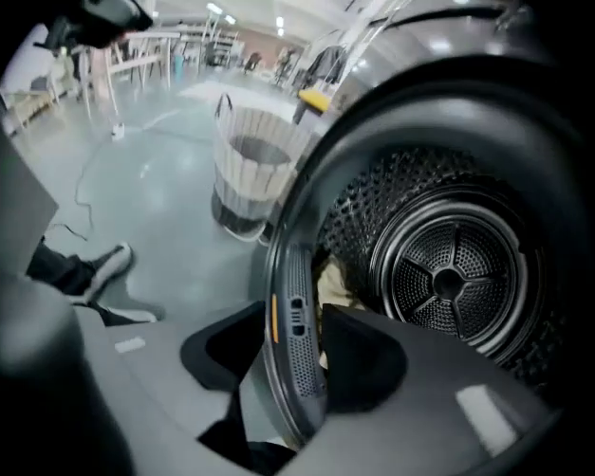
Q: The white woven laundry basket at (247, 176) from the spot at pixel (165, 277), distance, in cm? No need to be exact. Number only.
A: 46
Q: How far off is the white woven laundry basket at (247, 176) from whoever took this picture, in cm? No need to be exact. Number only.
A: 33
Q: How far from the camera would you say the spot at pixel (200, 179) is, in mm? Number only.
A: 656
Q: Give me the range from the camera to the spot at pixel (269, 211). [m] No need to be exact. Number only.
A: 0.53
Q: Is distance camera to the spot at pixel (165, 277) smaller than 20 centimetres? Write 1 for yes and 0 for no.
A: 0
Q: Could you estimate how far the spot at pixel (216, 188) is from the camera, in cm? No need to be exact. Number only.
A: 48
